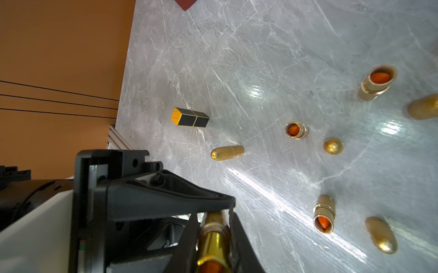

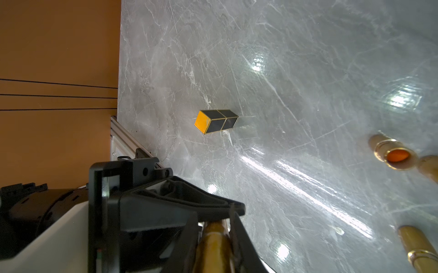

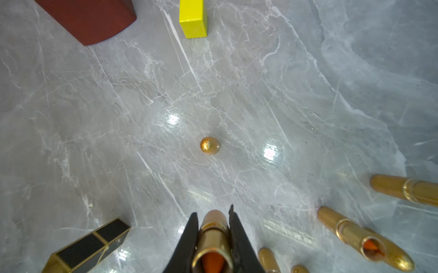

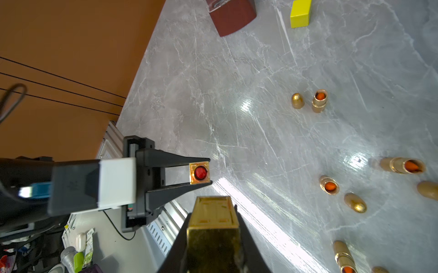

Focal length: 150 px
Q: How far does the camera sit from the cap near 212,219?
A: 7.4 cm.
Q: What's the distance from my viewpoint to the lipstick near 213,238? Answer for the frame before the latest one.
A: 6.8 cm.
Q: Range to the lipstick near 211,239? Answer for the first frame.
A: 7.2 cm.
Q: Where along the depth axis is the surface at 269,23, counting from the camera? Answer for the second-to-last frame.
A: 20.0 cm.
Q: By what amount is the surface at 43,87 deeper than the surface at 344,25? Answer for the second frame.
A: 25.0 cm.
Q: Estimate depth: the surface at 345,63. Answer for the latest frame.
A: 25.0 cm.
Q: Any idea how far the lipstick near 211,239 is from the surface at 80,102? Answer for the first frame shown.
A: 67.9 cm.
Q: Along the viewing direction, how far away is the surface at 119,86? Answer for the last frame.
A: 56.5 cm.
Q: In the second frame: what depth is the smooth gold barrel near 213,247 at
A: 7.5 cm.
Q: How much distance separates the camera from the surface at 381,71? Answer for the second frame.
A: 15.1 cm.
